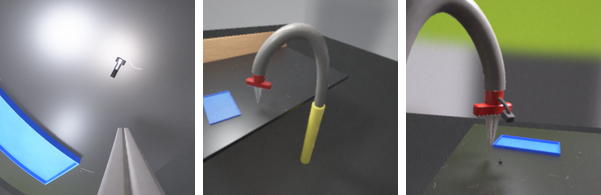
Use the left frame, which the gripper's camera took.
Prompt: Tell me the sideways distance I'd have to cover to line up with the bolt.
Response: Left: 0.5 centimeters.

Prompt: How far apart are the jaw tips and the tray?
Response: Roughly 21.2 centimeters.

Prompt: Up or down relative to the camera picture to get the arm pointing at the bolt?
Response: Up.

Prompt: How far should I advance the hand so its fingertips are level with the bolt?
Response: Roughly 3.2 centimeters.

